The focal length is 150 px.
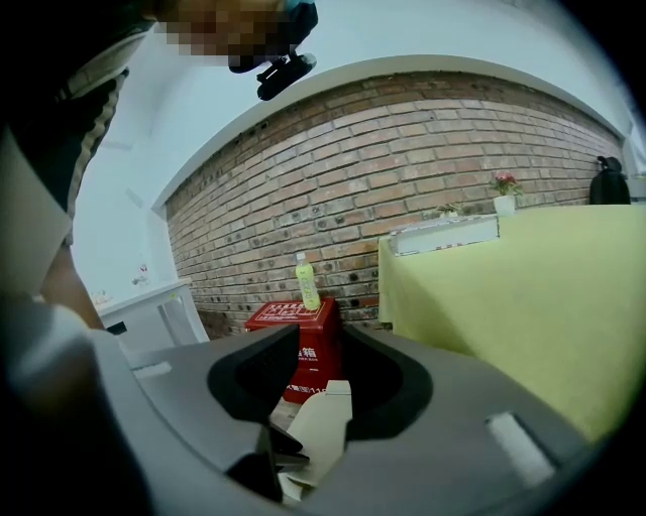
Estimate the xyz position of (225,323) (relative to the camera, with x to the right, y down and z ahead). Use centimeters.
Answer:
(-69.6, 49.4, 91.5)

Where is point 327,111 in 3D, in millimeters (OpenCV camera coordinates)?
(15, -621, 522)

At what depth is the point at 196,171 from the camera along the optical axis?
792mm

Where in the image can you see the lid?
(325,417)

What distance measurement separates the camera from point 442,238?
7.31 inches

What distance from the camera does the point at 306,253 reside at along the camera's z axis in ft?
2.134

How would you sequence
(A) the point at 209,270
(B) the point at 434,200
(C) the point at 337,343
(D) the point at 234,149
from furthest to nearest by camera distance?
(A) the point at 209,270 > (D) the point at 234,149 > (C) the point at 337,343 > (B) the point at 434,200

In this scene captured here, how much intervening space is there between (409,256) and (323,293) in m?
0.504

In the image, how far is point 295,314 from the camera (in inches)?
21.97

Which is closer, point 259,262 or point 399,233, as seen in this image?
point 399,233

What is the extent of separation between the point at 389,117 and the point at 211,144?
0.864m

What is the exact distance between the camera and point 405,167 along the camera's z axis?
1.598 feet

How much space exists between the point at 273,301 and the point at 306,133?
31.52 inches

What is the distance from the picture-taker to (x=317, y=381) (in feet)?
1.695

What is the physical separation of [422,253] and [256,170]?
30.54 inches

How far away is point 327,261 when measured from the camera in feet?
2.064

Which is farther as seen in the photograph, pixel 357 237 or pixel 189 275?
pixel 189 275

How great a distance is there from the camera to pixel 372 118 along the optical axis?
0.481 metres
